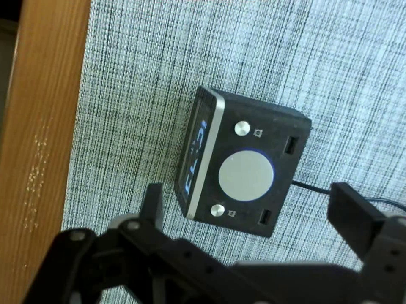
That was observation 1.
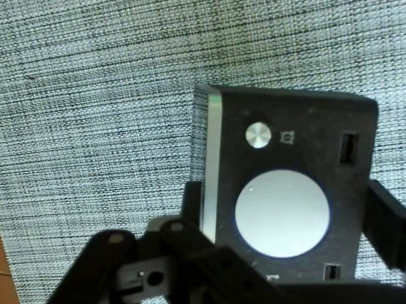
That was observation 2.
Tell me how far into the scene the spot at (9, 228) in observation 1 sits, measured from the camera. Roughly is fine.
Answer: ~303 millimeters.
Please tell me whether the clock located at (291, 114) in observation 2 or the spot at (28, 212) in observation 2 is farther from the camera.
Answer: The spot at (28, 212) in observation 2.
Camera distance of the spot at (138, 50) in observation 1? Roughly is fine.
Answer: ~256 millimeters.
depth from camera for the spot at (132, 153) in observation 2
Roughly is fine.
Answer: ~273 millimeters.
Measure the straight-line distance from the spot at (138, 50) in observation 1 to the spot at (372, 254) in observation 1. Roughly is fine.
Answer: ~224 millimeters.
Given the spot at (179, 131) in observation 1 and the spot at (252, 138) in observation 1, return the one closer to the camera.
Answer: The spot at (252, 138) in observation 1.
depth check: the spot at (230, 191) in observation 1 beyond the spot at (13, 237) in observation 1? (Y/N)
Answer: N.
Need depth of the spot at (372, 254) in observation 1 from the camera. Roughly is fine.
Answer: ~93 millimeters.
